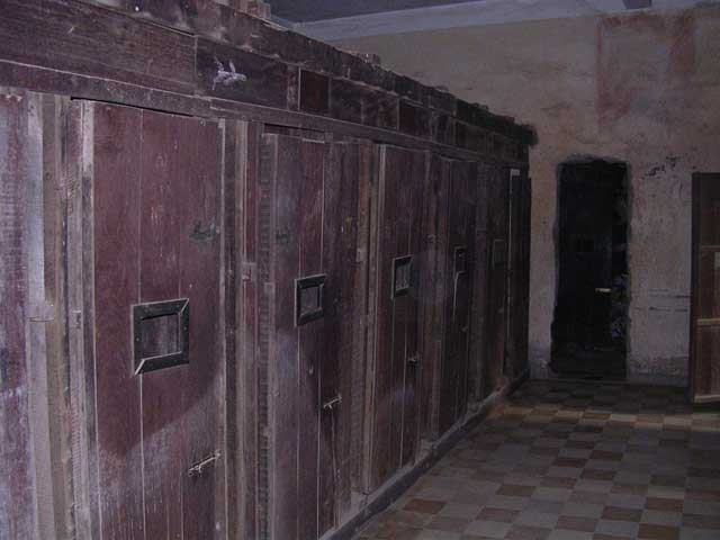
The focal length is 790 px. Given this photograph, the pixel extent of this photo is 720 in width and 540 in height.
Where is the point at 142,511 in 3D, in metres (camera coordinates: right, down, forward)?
(-0.70, 0.77, 2.54)

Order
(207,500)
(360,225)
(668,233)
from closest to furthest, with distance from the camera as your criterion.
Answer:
(207,500) < (360,225) < (668,233)

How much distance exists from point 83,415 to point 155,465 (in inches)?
16.1

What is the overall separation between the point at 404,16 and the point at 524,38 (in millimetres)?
1249

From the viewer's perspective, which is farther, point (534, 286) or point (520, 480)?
point (534, 286)

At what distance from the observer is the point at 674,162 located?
752 cm

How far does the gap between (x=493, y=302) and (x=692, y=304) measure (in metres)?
1.66

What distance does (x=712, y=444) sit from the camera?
19.1 ft

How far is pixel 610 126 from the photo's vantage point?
770 centimetres

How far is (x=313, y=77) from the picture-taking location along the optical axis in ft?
11.6

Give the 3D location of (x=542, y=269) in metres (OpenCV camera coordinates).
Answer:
(1.86, -0.01, 8.10)

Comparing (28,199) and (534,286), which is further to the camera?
(534,286)

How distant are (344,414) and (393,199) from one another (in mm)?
1240

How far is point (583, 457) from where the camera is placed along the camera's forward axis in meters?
5.59

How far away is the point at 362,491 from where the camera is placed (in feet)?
14.1

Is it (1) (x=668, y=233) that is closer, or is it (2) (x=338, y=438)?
(2) (x=338, y=438)

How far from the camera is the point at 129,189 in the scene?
7.95 feet

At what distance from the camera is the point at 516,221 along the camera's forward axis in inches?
287

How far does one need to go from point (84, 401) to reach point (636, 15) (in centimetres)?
677

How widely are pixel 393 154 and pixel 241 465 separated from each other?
2.02 metres

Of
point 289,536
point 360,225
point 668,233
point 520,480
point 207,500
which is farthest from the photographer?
point 668,233

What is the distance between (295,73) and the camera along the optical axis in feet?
11.0

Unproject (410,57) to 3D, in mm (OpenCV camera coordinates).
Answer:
(530, -2245, 8414)
